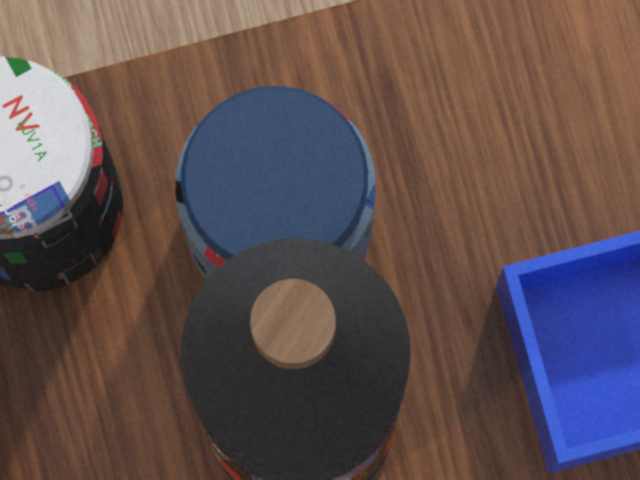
> please estimate depth for the jar at pixel (274,176)
(Unit: m) No need to be exact.
It's 1.1 m away.
> How far is the bottle at pixel (297,363) from me, looking through this camera, in m? No need to be exact.
Approximately 0.9 m.
> For this image, determine the depth of pixel (102,200). (Unit: m) No need to be exact.
Pixel (102,200) sits about 1.1 m away.
> Can you tell how far pixel (163,20) is from the camera, in m? No need to be exact.
I'd estimate 2.2 m.
